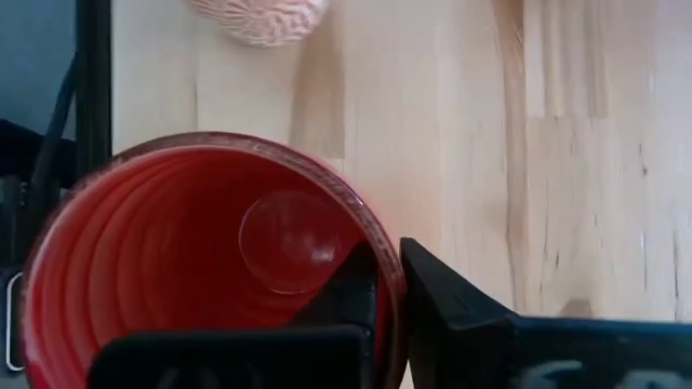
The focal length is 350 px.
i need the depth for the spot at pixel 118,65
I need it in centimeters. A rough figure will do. 20
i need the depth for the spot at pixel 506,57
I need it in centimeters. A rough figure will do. 18
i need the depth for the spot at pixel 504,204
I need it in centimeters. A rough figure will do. 18
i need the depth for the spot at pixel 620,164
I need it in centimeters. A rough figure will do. 18
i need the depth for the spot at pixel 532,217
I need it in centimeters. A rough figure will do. 18
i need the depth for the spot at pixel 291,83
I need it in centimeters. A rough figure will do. 19
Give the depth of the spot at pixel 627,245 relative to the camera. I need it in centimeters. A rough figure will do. 18
